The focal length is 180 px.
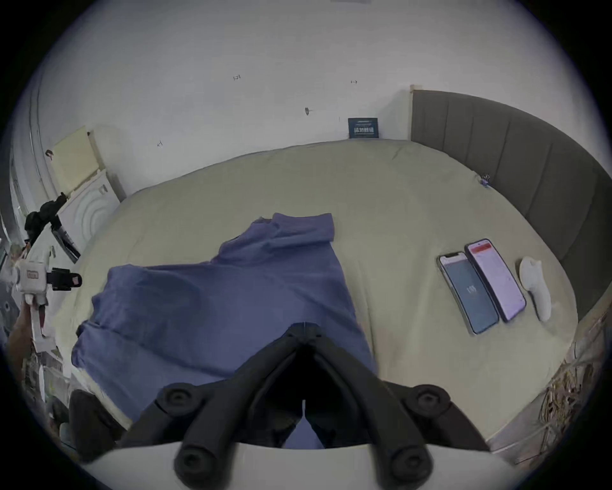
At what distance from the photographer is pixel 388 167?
1.651 feet

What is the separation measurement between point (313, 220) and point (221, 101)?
3.127ft

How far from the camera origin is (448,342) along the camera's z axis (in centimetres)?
16.3

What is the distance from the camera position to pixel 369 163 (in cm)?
54.4

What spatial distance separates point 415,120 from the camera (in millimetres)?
685

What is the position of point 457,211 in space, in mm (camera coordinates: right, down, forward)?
(342, -77, 312)

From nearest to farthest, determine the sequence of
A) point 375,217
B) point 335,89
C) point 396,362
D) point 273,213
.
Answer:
point 396,362
point 375,217
point 273,213
point 335,89

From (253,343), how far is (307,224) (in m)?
0.23

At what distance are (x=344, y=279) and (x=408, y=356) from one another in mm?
135

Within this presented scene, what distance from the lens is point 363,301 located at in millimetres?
228

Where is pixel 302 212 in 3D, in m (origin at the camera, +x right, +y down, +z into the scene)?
(-0.009, -0.071, 0.386)

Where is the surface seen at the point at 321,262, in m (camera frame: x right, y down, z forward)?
(0.023, 0.025, 0.265)

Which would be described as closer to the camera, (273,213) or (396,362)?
(396,362)

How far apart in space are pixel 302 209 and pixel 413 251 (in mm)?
241

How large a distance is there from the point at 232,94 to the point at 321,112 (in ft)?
1.64

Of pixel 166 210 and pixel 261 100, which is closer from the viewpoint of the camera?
pixel 166 210

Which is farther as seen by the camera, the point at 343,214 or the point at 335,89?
the point at 335,89

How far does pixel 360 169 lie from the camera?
0.52m

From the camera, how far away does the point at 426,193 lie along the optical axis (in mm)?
375

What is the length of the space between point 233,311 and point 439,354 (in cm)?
27.2

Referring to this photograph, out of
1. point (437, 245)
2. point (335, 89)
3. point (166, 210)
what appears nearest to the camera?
point (437, 245)

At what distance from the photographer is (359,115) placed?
32.10 inches

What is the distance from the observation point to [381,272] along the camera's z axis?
0.836ft
